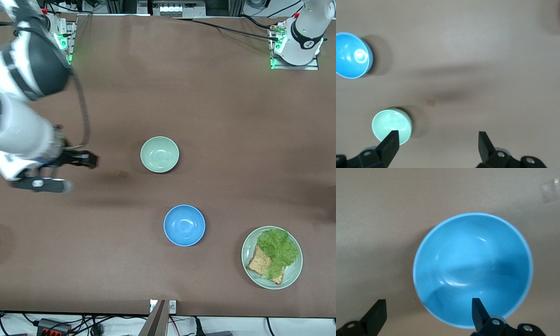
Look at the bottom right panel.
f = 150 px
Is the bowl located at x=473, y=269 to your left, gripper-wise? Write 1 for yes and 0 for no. 0
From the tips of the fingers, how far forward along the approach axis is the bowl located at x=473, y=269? Around 0.048m
